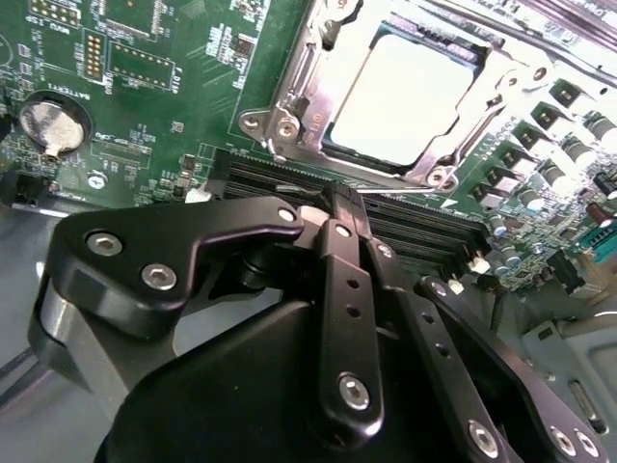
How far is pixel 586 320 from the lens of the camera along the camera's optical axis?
209 mm

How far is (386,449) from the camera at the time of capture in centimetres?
6.4

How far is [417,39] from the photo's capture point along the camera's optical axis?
0.122 meters

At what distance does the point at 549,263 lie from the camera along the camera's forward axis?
0.744 ft

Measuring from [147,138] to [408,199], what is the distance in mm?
117

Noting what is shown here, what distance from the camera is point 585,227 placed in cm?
20.9

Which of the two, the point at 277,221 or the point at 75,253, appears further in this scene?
the point at 277,221

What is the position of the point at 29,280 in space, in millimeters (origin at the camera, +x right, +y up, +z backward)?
(-102, -19, -138)

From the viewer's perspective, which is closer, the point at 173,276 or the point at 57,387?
the point at 173,276

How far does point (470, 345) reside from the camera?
0.100 meters

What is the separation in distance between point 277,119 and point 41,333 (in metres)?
0.098

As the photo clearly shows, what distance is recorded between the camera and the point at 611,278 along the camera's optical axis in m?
0.208

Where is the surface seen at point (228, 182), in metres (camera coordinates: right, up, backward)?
(-0.032, 0.019, -0.157)

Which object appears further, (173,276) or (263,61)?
(263,61)

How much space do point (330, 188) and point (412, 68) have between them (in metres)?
0.051

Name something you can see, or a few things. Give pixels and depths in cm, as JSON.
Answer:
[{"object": "thin bright lever", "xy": [395, 191], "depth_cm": 17.6}, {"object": "cpu cover", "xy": [439, 169], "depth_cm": 16.1}]

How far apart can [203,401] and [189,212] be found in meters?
0.047

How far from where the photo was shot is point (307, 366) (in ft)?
0.236
